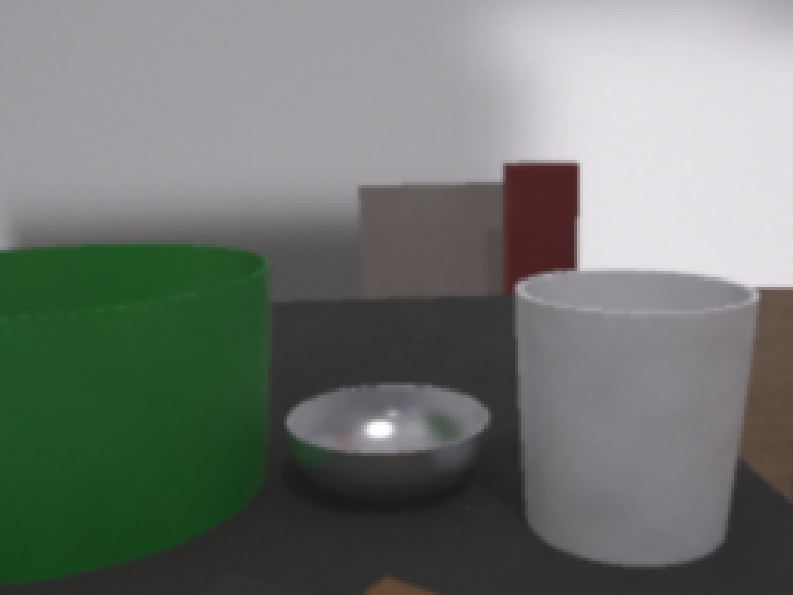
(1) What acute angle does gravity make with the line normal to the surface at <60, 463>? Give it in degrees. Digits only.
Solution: 86
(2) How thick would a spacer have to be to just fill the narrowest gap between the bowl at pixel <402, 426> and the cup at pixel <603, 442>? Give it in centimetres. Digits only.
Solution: 2.0
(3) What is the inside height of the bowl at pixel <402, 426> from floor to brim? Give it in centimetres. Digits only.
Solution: 3.1
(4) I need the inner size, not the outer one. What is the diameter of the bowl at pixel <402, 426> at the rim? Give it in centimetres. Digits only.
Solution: 9.4
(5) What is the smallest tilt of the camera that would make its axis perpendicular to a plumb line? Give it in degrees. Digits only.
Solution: 11
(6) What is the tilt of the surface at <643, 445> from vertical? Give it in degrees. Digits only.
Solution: 3
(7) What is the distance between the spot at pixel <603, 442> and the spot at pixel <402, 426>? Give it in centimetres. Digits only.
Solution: 15.3
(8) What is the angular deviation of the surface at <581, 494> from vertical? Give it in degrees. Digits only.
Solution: 4
